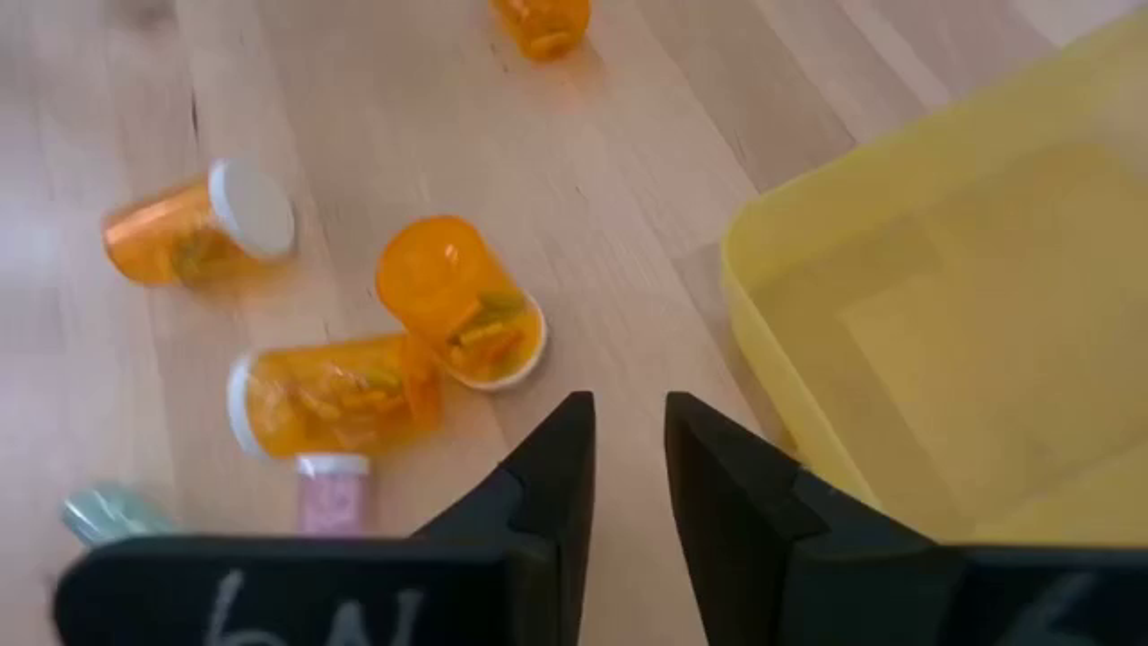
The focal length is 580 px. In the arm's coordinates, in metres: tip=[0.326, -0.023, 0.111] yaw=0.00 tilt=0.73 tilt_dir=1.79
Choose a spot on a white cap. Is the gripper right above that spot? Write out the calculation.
White cap: at (248, 198)
Where the gripper would land: (661, 481)
Offset right in the image ≈ -0.175 m
Offset up in the image ≈ 0.121 m
Image right, in the arm's axes = (cos(yaw), sin(yaw)) = (cos(0.00), sin(0.00)) = (1.000, 0.000)
Image up, in the arm's axes = (-sin(yaw), cos(yaw)) = (0.000, 1.000)
Move = offset right × image right + offset up × image up = -0.175 × (1.000, 0.000) + 0.121 × (0.000, 1.000) = (-0.175, 0.121) m
New position = tip + move = (0.326, -0.023) + (-0.175, 0.121) = (0.151, 0.098) m
Length of the move = √((-0.175)² + 0.121²) = 0.213 m
Lined up (within 0.02 m)? 0.213 ≥ 0.02, so no
